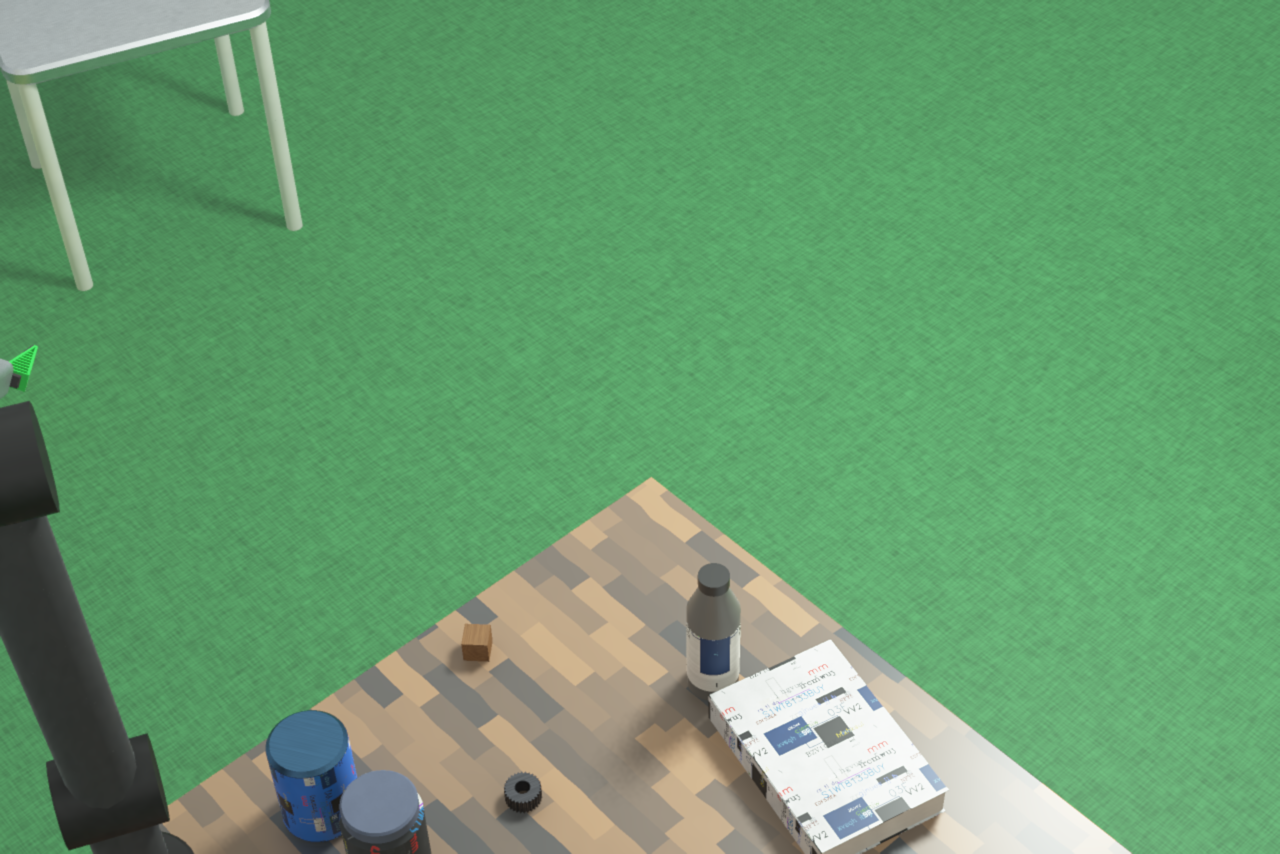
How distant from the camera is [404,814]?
1.72 meters

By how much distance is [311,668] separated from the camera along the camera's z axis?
285.4cm

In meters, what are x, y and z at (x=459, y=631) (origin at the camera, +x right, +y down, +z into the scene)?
(-0.182, 0.206, 1.997)

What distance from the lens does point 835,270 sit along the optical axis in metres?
3.44

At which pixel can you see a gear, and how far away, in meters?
(523,785), 1.854 meters

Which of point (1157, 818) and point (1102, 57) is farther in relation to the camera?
point (1102, 57)

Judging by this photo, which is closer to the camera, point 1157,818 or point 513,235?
point 1157,818

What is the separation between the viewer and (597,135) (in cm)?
373.0

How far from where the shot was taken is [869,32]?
3.95 metres

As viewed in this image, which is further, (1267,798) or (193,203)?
(193,203)

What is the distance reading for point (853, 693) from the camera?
6.196 ft

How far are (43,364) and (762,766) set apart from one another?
1.90 m

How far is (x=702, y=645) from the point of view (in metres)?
1.87

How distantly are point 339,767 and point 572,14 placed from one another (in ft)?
8.29

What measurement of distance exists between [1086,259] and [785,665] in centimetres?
174.4

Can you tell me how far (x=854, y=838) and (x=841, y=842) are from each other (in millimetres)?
17

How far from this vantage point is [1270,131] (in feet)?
12.13

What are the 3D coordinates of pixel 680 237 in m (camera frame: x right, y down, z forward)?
(0.072, -0.336, 3.515)

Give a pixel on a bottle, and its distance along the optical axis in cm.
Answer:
(712, 633), 185.5 cm
